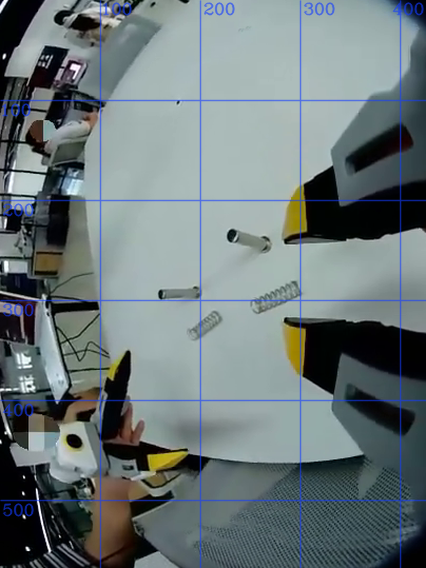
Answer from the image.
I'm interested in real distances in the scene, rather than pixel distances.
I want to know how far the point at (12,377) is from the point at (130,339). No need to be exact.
5.15m
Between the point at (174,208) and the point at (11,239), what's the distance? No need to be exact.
5.70m
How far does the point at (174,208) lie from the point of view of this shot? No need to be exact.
0.35m
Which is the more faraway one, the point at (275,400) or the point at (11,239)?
the point at (11,239)
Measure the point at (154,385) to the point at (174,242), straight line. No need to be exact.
0.26m
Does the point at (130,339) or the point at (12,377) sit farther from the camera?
the point at (12,377)
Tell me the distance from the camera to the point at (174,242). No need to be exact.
0.34m
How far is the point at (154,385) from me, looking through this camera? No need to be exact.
0.38m
